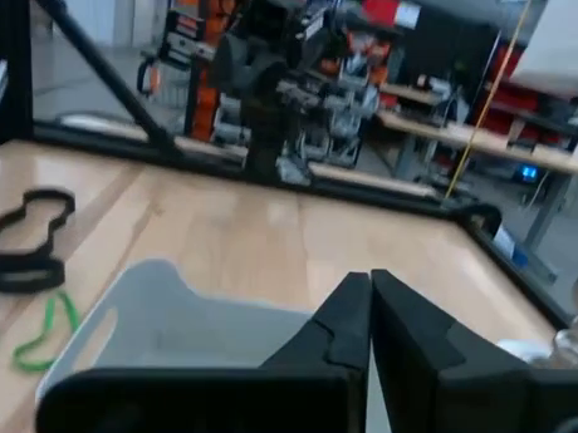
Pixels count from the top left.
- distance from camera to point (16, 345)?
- approximately 1.0 ft
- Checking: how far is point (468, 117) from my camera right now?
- approximately 11.2 ft
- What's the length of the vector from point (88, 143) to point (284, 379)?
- approximately 2.2 ft
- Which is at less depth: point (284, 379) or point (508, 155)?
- point (284, 379)
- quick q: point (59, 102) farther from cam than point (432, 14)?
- nope
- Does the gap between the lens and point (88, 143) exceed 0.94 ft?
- yep
